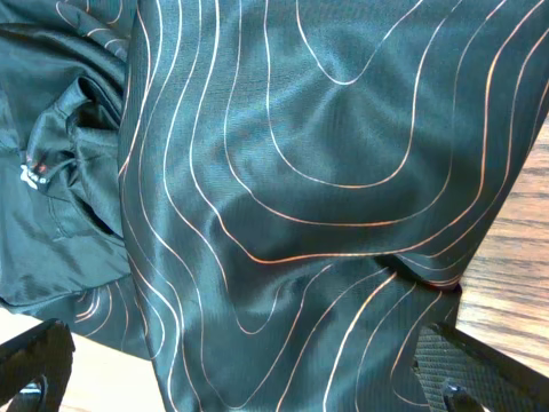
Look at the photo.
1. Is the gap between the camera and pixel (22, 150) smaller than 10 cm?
No
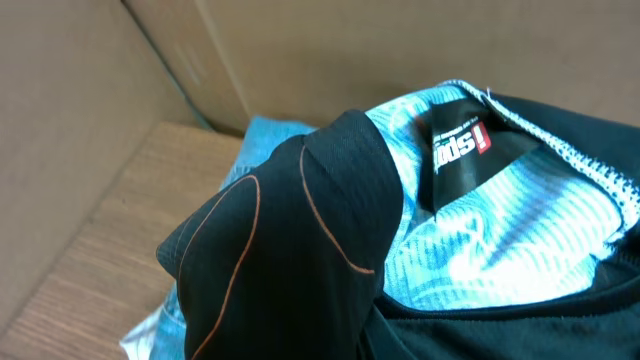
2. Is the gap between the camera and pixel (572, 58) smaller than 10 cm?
No
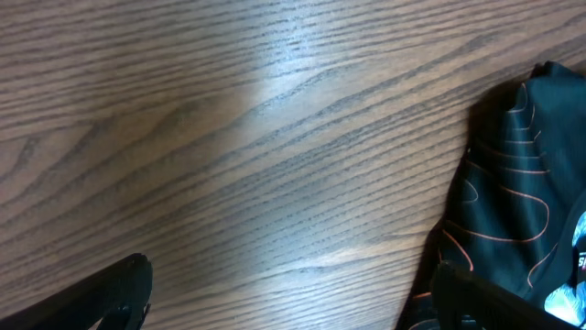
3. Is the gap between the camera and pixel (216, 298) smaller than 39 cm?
Yes
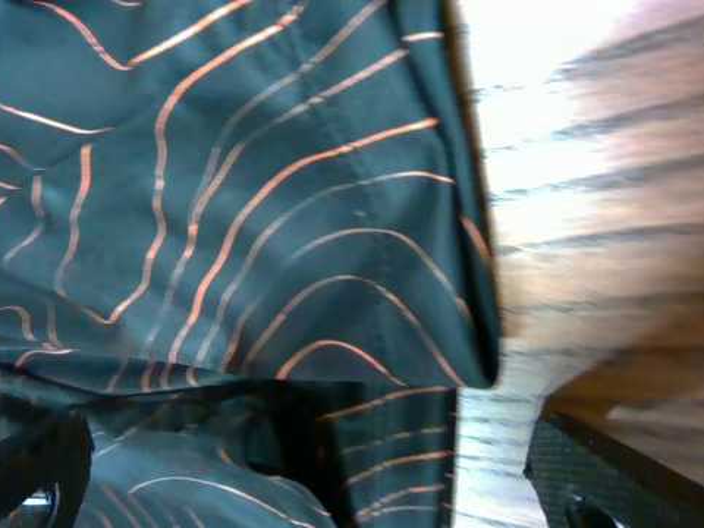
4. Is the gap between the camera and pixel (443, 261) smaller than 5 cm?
No
